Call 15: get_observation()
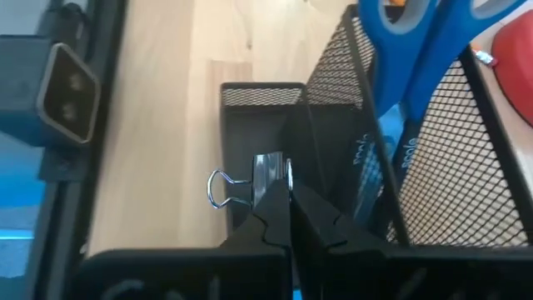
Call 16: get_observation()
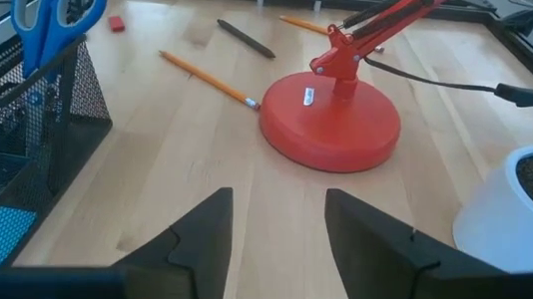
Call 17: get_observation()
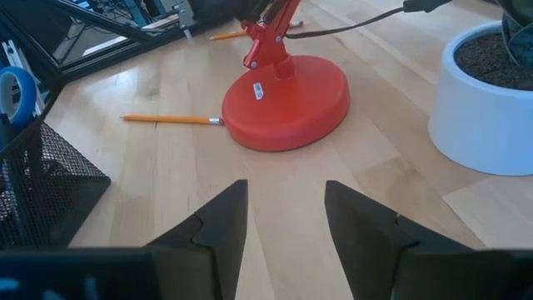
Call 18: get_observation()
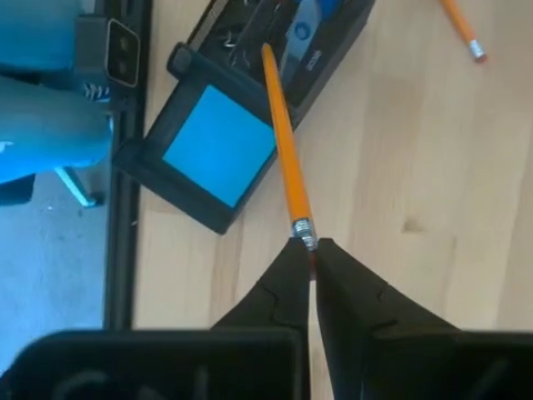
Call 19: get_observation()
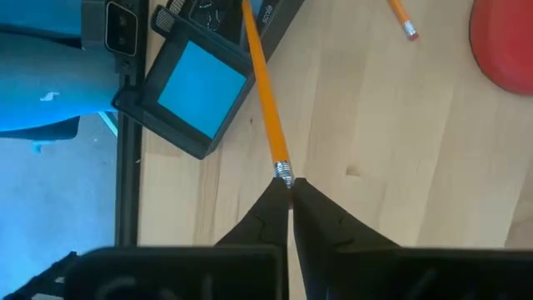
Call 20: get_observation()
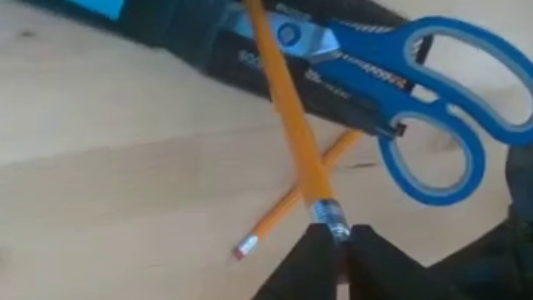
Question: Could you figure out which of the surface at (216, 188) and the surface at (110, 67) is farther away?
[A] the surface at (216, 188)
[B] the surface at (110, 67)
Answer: A

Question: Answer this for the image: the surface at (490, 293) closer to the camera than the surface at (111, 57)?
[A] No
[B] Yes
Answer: A

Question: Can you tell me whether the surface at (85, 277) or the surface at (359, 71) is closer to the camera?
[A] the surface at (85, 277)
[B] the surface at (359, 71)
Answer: B

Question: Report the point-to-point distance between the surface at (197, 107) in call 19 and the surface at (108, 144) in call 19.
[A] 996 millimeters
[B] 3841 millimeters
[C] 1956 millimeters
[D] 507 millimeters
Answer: A

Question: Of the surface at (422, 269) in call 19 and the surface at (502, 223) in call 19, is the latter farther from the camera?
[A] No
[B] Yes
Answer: B

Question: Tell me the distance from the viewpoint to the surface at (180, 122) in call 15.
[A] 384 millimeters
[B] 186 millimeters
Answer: B

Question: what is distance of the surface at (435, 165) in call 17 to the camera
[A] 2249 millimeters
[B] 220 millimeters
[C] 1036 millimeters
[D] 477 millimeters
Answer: B

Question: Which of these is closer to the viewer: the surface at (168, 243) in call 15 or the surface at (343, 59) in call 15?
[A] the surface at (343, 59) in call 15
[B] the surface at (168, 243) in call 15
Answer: A

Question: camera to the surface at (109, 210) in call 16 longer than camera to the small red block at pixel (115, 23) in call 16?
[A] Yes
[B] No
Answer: B

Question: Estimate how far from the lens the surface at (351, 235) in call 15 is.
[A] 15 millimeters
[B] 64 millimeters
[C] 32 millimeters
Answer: B

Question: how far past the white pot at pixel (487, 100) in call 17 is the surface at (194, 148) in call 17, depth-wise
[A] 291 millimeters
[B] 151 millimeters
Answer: B

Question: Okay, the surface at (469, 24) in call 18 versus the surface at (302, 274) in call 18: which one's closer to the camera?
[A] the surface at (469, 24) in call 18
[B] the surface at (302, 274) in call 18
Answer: B

